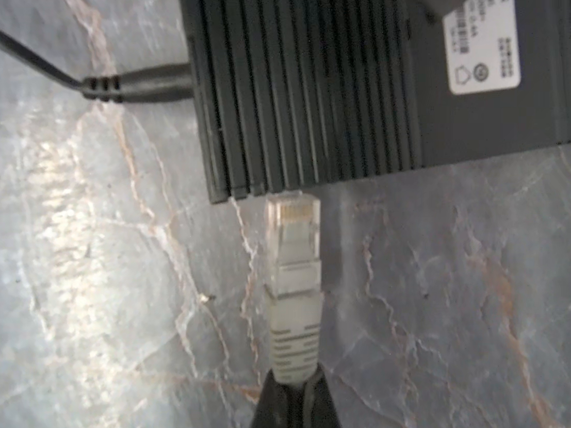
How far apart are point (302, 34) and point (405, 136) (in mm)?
33

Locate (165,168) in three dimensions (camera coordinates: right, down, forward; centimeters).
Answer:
(-3.4, -1.2, 9.8)

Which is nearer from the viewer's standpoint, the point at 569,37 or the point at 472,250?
the point at 569,37

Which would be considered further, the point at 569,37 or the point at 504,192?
the point at 504,192

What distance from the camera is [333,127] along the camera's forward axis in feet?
0.260

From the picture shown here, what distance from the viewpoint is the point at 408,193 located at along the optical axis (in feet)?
0.364

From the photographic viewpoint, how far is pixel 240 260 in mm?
105

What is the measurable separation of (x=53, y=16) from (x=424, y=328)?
140 millimetres

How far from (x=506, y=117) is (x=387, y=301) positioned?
61 millimetres

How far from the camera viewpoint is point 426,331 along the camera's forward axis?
0.118 metres

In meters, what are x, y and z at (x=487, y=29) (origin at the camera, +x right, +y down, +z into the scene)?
(0.050, -0.043, 0.082)

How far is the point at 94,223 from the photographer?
0.319 ft

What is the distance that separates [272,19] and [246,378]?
0.308ft

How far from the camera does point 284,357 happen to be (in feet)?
0.284

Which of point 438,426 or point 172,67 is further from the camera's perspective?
point 438,426

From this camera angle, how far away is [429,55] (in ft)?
0.264

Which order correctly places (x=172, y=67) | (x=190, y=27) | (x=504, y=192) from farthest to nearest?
1. (x=504, y=192)
2. (x=172, y=67)
3. (x=190, y=27)

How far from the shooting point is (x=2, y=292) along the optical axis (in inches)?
3.77

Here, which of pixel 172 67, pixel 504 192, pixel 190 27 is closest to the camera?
pixel 190 27

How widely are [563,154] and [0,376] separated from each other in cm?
18.5

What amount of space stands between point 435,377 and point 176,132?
11.2 centimetres

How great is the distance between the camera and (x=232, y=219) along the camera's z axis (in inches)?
4.05

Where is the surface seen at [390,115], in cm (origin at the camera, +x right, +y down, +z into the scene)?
(2.5, -2.2, 8.0)
